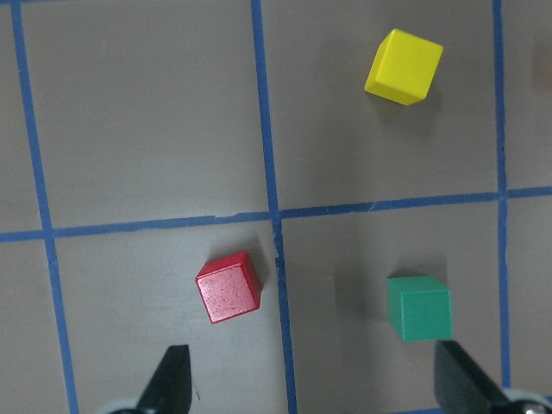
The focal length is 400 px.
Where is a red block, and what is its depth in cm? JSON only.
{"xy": [228, 285], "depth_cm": 37.6}
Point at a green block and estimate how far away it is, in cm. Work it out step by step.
Pixel: (418, 299)
Edge pixels: (418, 276), (421, 340)
Span in pixels = √((421 - 418)² + (340 - 276)²) = 64 px
Physical span ≈ 6.5 cm
Distance = focal length · physical span / span in pixels = 400 · 6.5 / 64 = 40.6 cm
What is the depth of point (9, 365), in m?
0.435
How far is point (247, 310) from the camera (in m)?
0.379
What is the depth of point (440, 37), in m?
0.405
